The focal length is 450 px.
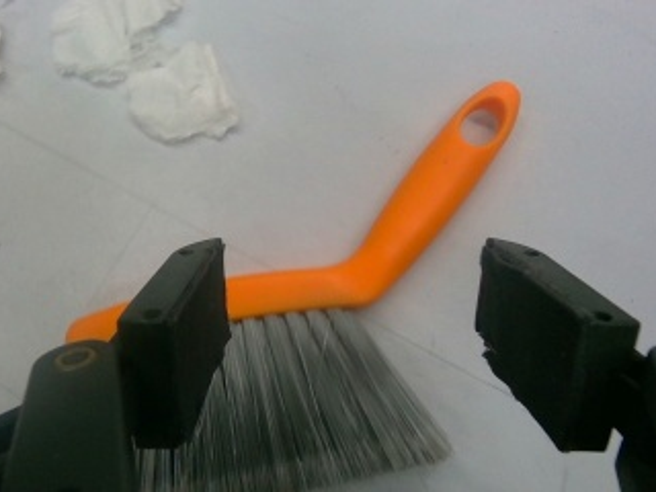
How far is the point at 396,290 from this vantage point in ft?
0.59

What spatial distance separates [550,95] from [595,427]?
16.9cm

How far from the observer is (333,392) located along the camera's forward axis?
0.509 ft

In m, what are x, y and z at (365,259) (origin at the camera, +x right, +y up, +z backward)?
(0.014, -0.005, -0.167)

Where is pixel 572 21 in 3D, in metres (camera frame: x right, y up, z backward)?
(0.113, 0.104, -0.209)

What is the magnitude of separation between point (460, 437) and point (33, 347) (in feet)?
0.56

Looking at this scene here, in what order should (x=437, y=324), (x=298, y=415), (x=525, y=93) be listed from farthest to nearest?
(x=525, y=93) > (x=437, y=324) > (x=298, y=415)

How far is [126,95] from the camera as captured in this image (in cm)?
20.1

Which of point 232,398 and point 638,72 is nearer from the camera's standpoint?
point 232,398

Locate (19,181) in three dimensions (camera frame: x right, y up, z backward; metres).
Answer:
(-0.136, 0.029, -0.191)

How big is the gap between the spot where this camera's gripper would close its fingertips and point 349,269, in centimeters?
5.2

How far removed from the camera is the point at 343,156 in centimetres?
19.3

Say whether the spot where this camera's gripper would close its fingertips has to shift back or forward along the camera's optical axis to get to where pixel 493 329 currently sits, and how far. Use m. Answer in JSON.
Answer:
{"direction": "back", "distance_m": 0.018}

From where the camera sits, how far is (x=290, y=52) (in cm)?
20.6

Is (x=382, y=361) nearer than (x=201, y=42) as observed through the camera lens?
Yes

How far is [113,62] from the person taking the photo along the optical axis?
20.0cm

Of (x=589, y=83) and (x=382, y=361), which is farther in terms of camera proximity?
(x=589, y=83)

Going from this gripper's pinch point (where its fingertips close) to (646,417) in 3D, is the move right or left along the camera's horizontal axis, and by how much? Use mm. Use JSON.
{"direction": "right", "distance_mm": 40}

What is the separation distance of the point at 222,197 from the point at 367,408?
10.3 centimetres

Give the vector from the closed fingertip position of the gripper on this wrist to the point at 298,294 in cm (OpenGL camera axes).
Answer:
(-1.6, -1.1, -4.7)

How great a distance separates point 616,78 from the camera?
0.20 m

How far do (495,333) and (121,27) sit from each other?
20.9cm

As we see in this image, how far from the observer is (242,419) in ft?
0.50

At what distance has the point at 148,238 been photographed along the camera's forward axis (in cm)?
18.5

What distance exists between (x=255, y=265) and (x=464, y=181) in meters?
0.09

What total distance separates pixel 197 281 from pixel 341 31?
168 millimetres

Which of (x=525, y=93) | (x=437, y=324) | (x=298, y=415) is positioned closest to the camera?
(x=298, y=415)
